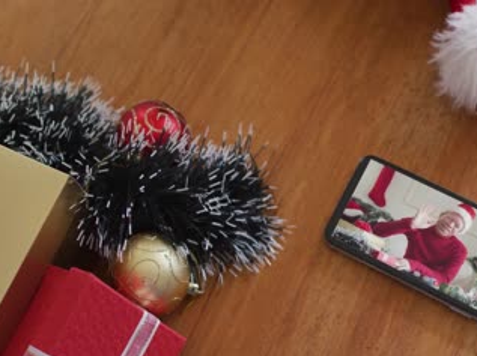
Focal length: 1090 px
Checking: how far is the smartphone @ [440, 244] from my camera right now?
In camera coordinates, the smartphone @ [440, 244] has a depth of 88.1 cm.

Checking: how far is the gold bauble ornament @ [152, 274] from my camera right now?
In camera coordinates, the gold bauble ornament @ [152, 274] has a depth of 81.5 cm.

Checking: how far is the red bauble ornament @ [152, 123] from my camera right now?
In camera coordinates, the red bauble ornament @ [152, 123] has a depth of 85.2 cm.

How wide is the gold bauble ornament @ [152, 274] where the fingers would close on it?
The width of the gold bauble ornament @ [152, 274] is 6.0 cm.

